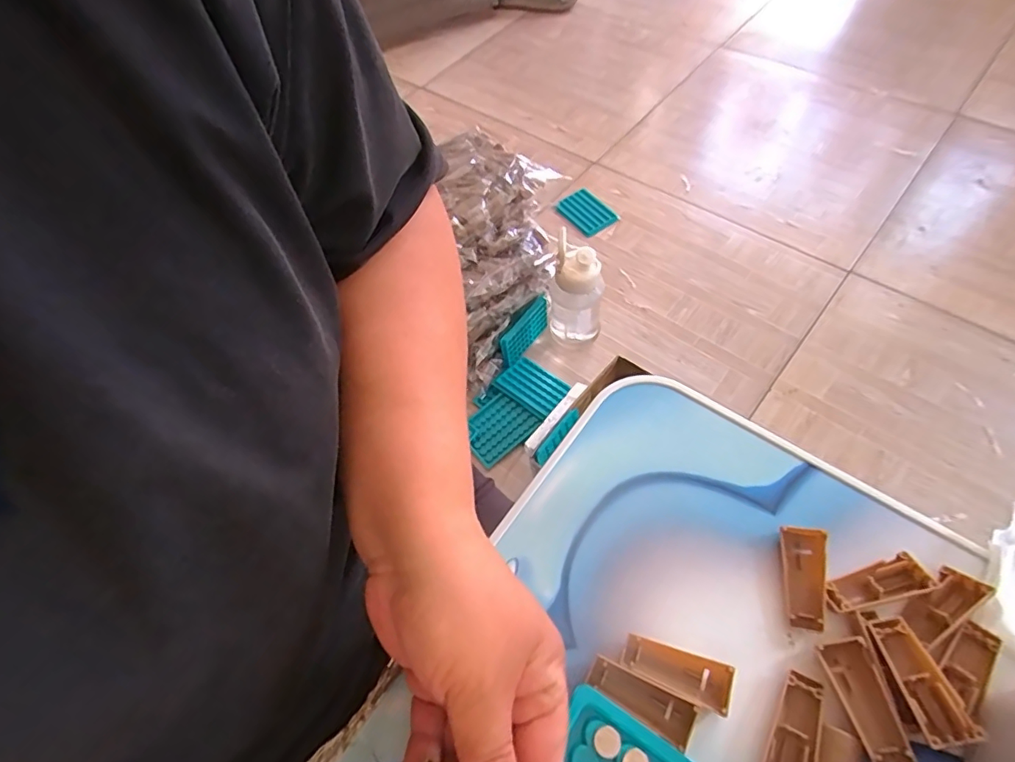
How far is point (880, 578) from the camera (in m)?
0.248
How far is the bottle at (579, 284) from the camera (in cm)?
90.1
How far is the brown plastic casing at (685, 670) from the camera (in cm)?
24.6
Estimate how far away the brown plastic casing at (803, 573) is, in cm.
25.8
